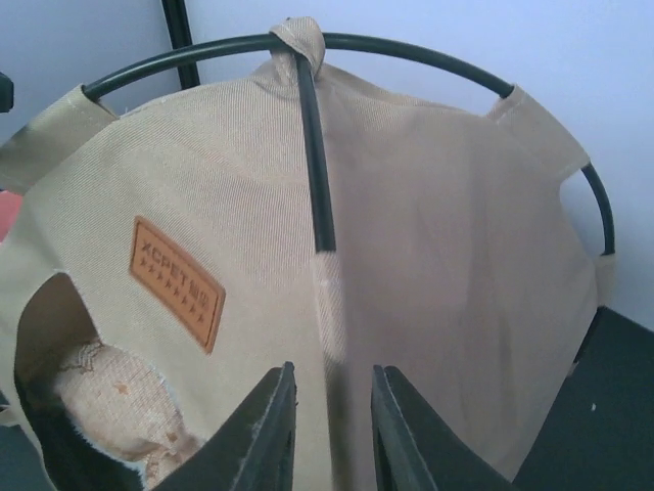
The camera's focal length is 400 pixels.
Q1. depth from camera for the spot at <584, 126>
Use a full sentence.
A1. The spot at <584, 126> lies at roughly 15.5 inches from the camera.

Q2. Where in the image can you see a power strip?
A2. I can't tell, because I don't see any power strip.

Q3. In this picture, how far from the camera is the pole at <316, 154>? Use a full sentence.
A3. The pole at <316, 154> appears at a camera distance of 4.9 inches.

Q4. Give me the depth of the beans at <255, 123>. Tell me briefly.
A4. The camera can't see the beans from here.

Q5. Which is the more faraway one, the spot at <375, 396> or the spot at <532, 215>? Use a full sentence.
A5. Comparing the spot at <375, 396> with the spot at <532, 215>, the object at greater depth is the spot at <532, 215>.

